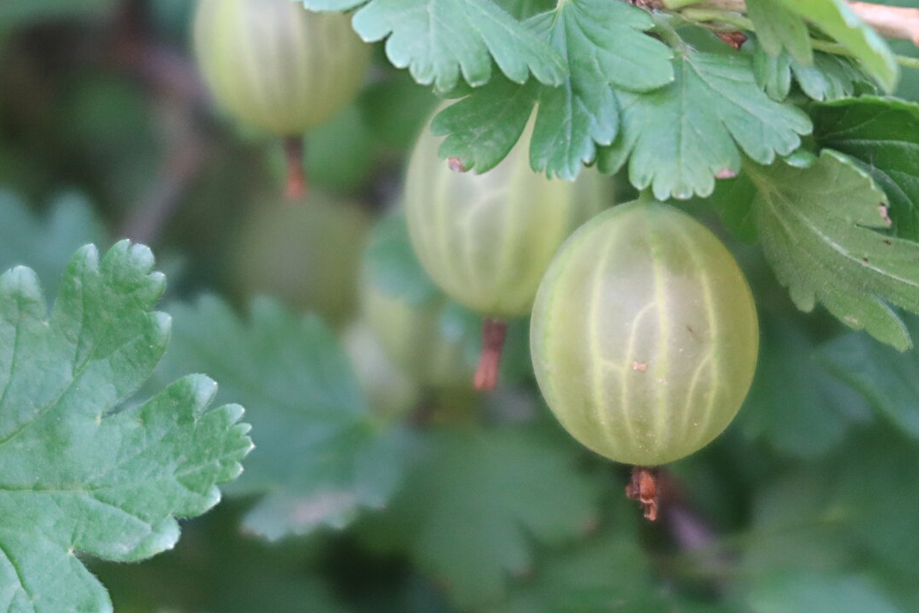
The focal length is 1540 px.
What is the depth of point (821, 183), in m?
0.11
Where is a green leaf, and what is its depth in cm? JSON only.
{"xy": [420, 17], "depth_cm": 11.2}
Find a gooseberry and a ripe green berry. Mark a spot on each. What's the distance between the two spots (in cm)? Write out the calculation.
Gooseberry: at (493, 231), depth: about 12.5 cm
Ripe green berry: at (645, 334), depth: about 11.0 cm
Offset in the image plane: about 1.2 cm
Depth offset = 12.5 - 11.0 = 1.5 cm
Distance = sqrt(offset in the image plane^2 + depth offset^2) = sqrt(1.2^2 + 1.5^2) = 1.9 cm
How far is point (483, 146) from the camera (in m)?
0.11
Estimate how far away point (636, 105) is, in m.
0.11
